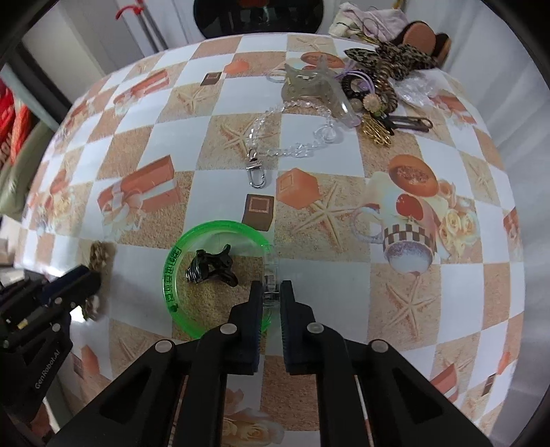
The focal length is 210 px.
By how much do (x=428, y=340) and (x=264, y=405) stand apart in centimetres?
12.9

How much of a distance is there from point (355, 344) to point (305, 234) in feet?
0.26

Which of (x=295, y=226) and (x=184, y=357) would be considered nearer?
(x=184, y=357)

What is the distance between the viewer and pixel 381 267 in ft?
0.42

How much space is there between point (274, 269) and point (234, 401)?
0.325ft

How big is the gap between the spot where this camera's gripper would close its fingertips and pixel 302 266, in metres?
0.03

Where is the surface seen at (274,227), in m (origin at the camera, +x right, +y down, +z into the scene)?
(0.003, -0.005, 0.140)

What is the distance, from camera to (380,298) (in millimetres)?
123

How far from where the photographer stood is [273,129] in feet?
0.53

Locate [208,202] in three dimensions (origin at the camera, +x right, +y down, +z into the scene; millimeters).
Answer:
(-44, -23, 148)

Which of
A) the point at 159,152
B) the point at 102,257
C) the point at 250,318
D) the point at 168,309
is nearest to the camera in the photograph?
the point at 250,318

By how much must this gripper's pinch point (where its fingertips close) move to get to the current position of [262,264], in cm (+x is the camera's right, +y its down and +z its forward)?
(-0.6, -1.7, 0.5)

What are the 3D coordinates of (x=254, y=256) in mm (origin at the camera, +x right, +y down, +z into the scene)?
(-10, 14, 136)

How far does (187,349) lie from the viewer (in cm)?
7.0

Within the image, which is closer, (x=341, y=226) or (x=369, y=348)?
(x=369, y=348)

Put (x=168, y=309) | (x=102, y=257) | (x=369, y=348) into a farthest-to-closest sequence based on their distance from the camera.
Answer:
(x=102, y=257) > (x=168, y=309) > (x=369, y=348)

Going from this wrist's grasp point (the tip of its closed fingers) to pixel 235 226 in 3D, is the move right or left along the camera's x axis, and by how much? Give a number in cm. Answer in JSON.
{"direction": "left", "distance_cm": 2.3}

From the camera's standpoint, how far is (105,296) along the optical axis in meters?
0.14

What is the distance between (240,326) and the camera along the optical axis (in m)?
0.08

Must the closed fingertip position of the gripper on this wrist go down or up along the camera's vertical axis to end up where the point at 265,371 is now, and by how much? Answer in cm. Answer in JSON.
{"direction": "down", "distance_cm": 5.2}

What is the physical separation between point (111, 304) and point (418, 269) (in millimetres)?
242

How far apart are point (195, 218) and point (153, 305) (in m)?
0.07

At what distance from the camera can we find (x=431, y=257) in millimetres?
126

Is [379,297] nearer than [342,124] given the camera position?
Yes

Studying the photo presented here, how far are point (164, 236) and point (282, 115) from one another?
140 mm

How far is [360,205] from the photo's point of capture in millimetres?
140

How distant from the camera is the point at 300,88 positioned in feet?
0.53
